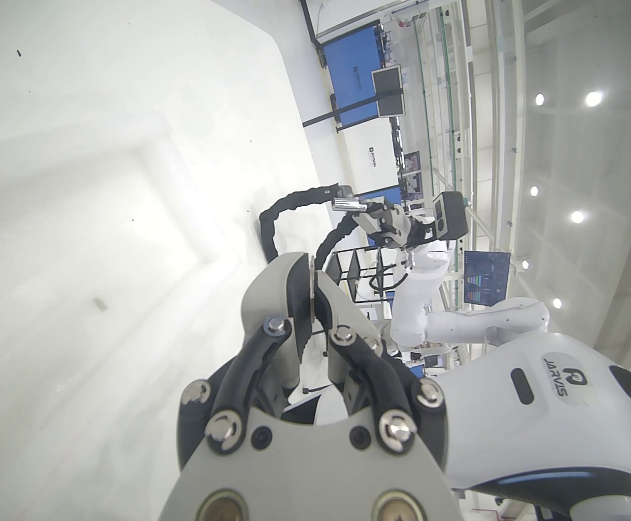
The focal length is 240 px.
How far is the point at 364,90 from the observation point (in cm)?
356.1

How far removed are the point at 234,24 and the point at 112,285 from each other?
0.508 m

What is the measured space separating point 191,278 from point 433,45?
7.785m

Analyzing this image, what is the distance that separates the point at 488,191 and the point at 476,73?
2.680 m

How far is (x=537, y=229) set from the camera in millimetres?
4462

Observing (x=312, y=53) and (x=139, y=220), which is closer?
(x=139, y=220)

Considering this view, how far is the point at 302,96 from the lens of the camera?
2839mm

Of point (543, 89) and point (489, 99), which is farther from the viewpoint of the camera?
point (489, 99)

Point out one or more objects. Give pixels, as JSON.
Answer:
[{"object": "key", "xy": [311, 287]}]

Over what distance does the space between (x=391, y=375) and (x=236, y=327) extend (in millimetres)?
283

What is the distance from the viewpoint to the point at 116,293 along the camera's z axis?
187 mm

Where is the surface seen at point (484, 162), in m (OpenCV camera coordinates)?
(4.120, -2.604, 5.416)

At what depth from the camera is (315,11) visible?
3121 mm

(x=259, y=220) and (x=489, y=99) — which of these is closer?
(x=259, y=220)

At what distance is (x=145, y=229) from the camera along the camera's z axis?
218 mm

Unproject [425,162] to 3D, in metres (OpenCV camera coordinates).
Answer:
(3.048, -2.914, 6.192)

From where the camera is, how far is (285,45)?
2.525 m

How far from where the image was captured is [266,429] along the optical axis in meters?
0.066
